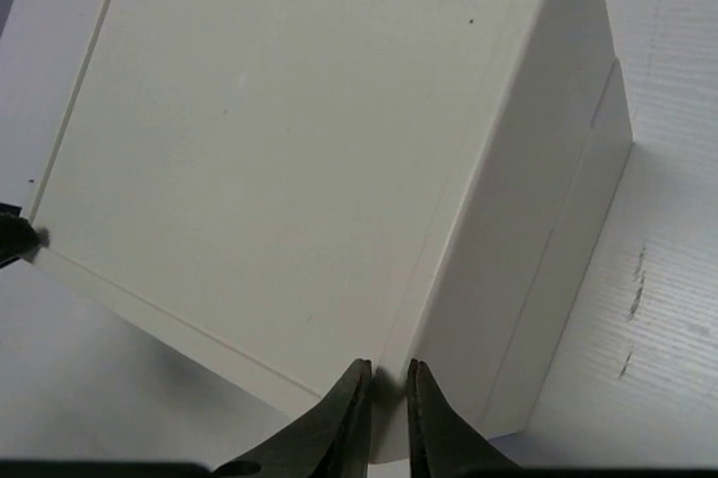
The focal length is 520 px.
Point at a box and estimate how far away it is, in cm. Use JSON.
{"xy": [300, 181], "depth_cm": 17.2}
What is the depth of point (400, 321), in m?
0.147
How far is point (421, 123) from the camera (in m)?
0.153
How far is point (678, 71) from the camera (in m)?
0.274
